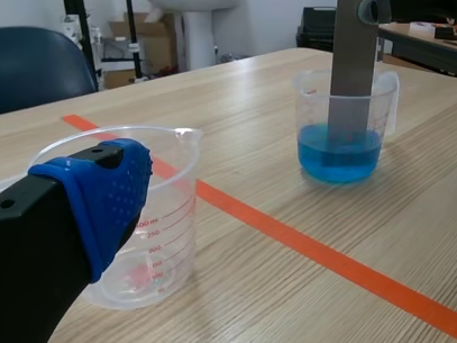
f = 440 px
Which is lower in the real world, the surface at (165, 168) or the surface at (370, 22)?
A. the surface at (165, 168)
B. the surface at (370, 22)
A
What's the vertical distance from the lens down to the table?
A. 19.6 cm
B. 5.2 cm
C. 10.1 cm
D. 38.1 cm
A
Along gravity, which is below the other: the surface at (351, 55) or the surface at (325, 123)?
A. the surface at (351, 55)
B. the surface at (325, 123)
B
